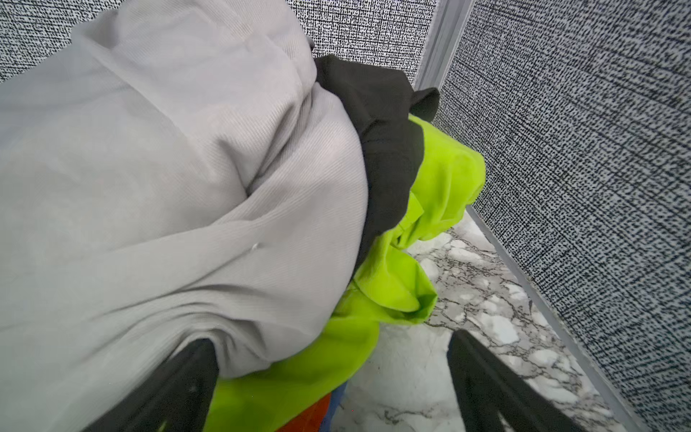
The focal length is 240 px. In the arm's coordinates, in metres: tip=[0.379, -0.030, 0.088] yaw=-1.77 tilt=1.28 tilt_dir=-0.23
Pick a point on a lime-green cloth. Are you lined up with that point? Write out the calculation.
Lime-green cloth: pixel (257, 401)
Spot straight below the gripper: (325, 373)
Error right in the image ≈ -0.030 m
Error up in the image ≈ -0.011 m
Image right, in the arm's axes = (cos(yaw), sin(yaw)) = (cos(-1.77), sin(-1.77)) = (-0.198, -0.980)
Image up, in the arm's axes = (-sin(yaw), cos(yaw)) = (0.980, -0.198)
Move = error right * image right + error up * image up = -0.030 * (-0.198, -0.980) + (-0.011) * (0.980, -0.198) = (-0.005, 0.032) m
Goal = tip + move = (0.379, -0.030) + (-0.005, 0.032) = (0.374, 0.002) m
Length of the move = sqrt((-0.005)^2 + 0.032^2) = 0.032 m
Lined up (within 0.02 m)? 0.032 >= 0.02, so no
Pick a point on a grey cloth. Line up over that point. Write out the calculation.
Grey cloth: pixel (183, 183)
Spot straight below the gripper: (325, 373)
Error right in the image ≈ -0.059 m
Error up in the image ≈ 0.037 m
Image right, in the arm's axes = (cos(yaw), sin(yaw)) = (cos(-1.77), sin(-1.77)) = (-0.198, -0.980)
Image up, in the arm's axes = (-sin(yaw), cos(yaw)) = (0.980, -0.198)
Move = error right * image right + error up * image up = -0.059 * (-0.198, -0.980) + 0.037 * (0.980, -0.198) = (0.048, 0.050) m
Goal = tip + move = (0.379, -0.030) + (0.048, 0.050) = (0.427, 0.020) m
Length of the move = sqrt(0.048^2 + 0.050^2) = 0.069 m
Already lined up (within 0.02 m)? 0.069 >= 0.02, so no
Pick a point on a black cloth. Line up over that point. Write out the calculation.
Black cloth: pixel (378, 96)
Spot straight below the gripper: (325, 373)
Error right in the image ≈ 0.021 m
Error up in the image ≈ 0.110 m
Image right, in the arm's axes = (cos(yaw), sin(yaw)) = (cos(-1.77), sin(-1.77)) = (-0.198, -0.980)
Image up, in the arm's axes = (-sin(yaw), cos(yaw)) = (0.980, -0.198)
Move = error right * image right + error up * image up = 0.021 * (-0.198, -0.980) + 0.110 * (0.980, -0.198) = (0.104, -0.042) m
Goal = tip + move = (0.379, -0.030) + (0.104, -0.042) = (0.483, -0.072) m
Length of the move = sqrt(0.104^2 + (-0.042)^2) = 0.112 m
Already lined up (within 0.02 m)? 0.112 >= 0.02, so no
